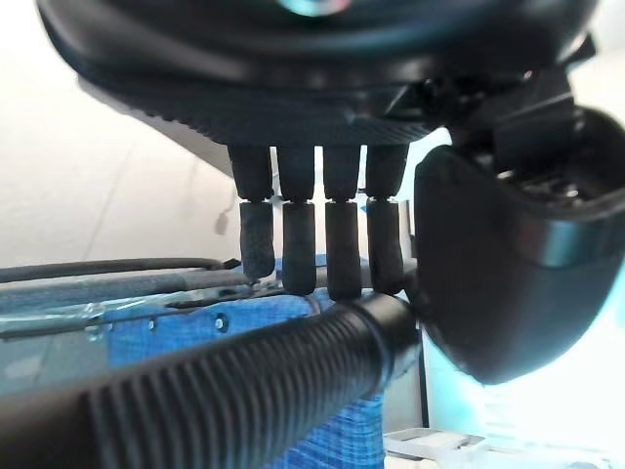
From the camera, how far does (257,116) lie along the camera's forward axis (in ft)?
0.209

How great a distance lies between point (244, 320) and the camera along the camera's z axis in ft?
0.663

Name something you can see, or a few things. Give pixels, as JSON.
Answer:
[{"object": "ribbed black grip", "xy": [214, 400]}]

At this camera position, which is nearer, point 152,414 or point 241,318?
point 152,414

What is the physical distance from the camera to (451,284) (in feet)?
0.222

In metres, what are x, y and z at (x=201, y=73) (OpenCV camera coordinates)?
(-0.021, -0.028, 0.049)

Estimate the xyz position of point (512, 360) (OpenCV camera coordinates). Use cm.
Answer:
(3.7, 2.4, 6.1)

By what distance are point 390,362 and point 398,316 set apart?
1.2 cm

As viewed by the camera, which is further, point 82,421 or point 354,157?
point 354,157

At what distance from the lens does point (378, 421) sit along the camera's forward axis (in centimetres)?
15.5

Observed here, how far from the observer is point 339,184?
0.123 metres

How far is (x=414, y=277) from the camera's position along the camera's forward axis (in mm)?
101

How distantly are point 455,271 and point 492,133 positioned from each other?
1.14 inches

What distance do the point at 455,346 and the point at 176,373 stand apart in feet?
0.200

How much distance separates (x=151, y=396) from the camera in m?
0.047

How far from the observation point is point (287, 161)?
0.381ft

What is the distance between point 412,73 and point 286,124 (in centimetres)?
3.1

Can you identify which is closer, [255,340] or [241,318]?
[255,340]
